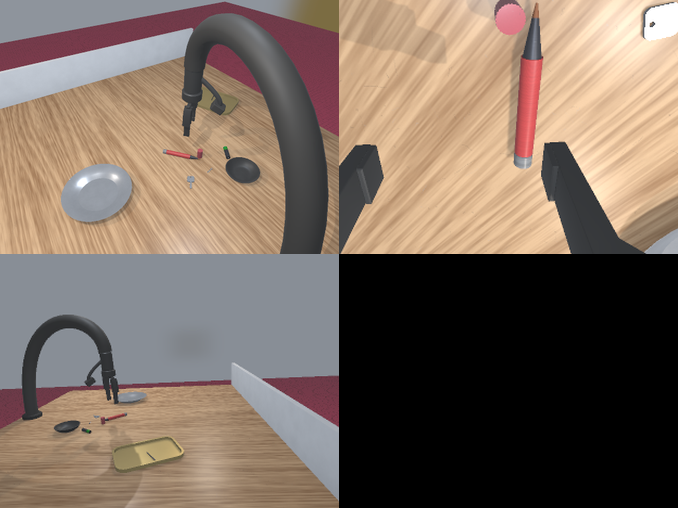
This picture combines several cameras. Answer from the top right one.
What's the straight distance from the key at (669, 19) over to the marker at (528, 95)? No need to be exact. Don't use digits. Eleven centimetres
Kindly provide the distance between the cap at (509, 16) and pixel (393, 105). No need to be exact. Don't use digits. Twelve centimetres
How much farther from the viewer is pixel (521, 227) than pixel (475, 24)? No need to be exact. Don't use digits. Twelve centimetres
